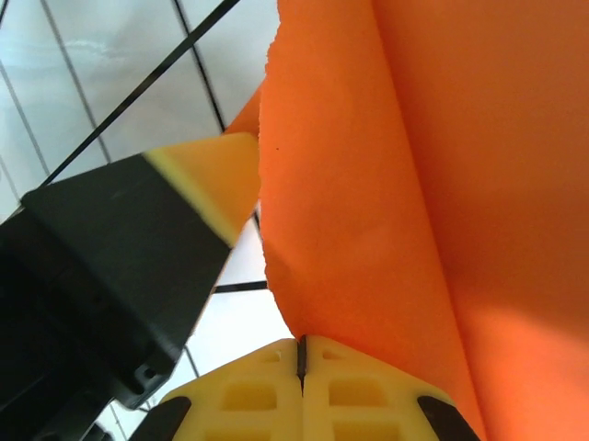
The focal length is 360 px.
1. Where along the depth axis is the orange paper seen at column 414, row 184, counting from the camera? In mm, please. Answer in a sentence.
The orange paper seen at column 414, row 184 appears at a camera distance of 98 mm.
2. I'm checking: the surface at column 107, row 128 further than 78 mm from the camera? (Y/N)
Y
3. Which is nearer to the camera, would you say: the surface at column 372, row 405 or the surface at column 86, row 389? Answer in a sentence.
Comparing the surface at column 372, row 405 with the surface at column 86, row 389, the nearer to the camera is the surface at column 372, row 405.
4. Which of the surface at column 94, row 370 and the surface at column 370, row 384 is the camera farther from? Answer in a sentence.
In this photo, of the surface at column 94, row 370 and the surface at column 370, row 384, the more distant one is the surface at column 94, row 370.
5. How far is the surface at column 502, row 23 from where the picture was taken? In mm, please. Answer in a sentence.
The depth of the surface at column 502, row 23 is 78 mm.
